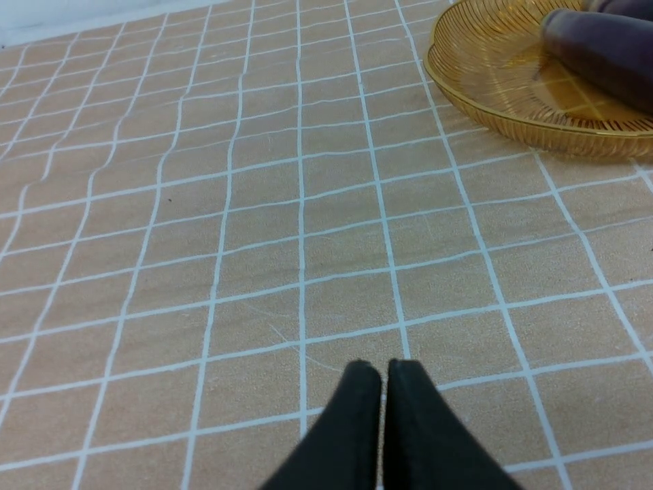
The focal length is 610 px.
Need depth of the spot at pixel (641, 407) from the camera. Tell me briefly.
226 millimeters from the camera.

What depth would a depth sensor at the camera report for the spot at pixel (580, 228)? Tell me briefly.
305 millimeters.

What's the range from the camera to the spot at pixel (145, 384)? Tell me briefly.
Close to 290 millimeters.

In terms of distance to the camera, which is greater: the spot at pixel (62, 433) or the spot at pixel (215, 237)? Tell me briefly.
The spot at pixel (215, 237), I'd say.

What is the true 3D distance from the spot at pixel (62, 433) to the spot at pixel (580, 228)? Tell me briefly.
I'd say 262 millimeters.

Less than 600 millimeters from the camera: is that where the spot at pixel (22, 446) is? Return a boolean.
True

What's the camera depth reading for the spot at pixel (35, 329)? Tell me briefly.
Depth: 336 millimeters.

